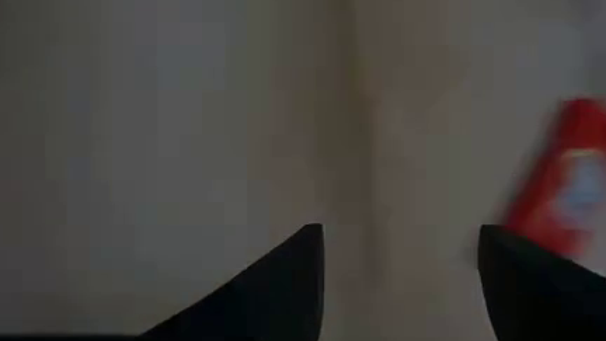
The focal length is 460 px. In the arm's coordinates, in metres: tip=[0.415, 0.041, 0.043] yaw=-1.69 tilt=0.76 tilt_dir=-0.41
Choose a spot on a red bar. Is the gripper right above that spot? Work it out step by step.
Red bar: pixel (567, 184)
Spot straight below the gripper: (353, 272)
Offset right in the picture ≈ 0.087 m
Offset up in the picture ≈ 0.038 m
Picture right, in the arm's axes = (cos(yaw), sin(yaw)) = (cos(-1.69), sin(-1.69)) = (-0.119, -0.993)
Picture up, in the arm's axes = (-sin(yaw), cos(yaw)) = (0.993, -0.119)
Move = offset right * picture right + offset up * picture up = 0.087 * (-0.119, -0.993) + 0.038 * (0.993, -0.119) = (0.027, -0.091) m
New position = tip + move = (0.415, 0.041) + (0.027, -0.091) = (0.442, -0.050) m
Length of the move = sqrt(0.027^2 + (-0.091)^2) = 0.095 m
Lined up (within 0.02 m)? 0.095 >= 0.02, so no
